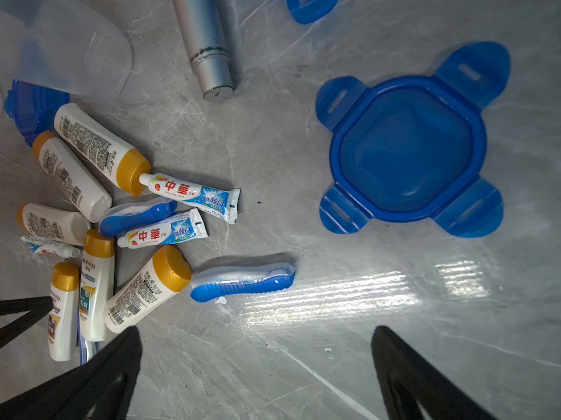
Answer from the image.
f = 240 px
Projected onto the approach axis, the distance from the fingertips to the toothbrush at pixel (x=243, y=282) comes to 8.9 centimetres.
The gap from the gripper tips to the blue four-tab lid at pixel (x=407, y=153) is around 13.8 centimetres.
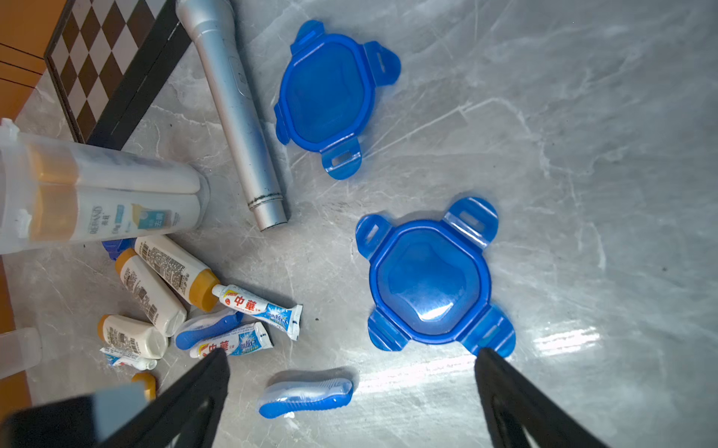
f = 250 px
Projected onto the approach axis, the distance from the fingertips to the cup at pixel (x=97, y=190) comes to 12.4 centimetres.
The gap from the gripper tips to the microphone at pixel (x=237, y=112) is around 21.1 centimetres.
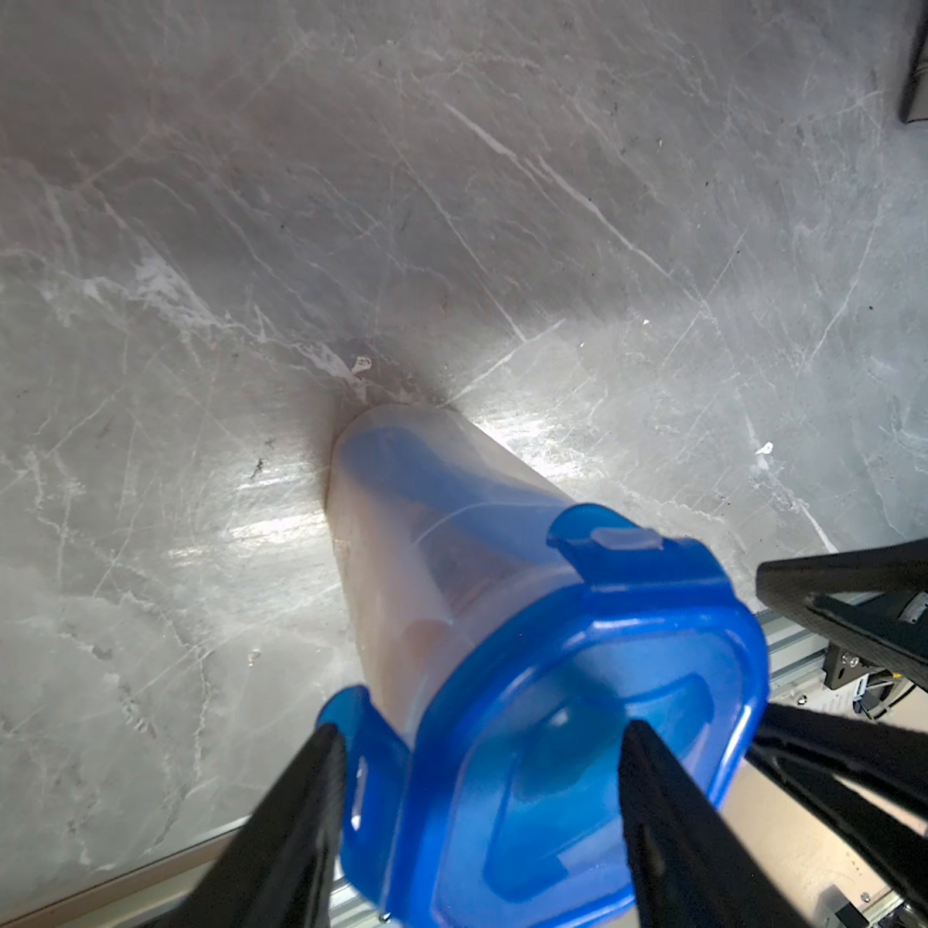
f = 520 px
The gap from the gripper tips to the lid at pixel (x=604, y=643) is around 3.1 centimetres.
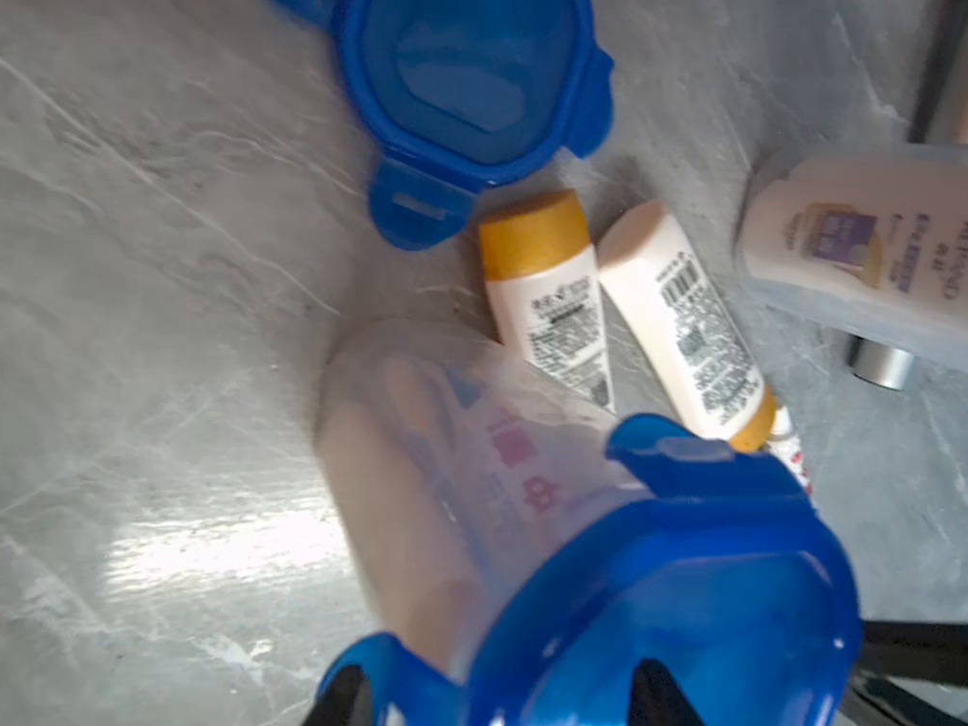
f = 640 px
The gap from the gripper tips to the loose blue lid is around 17.2 centimetres.
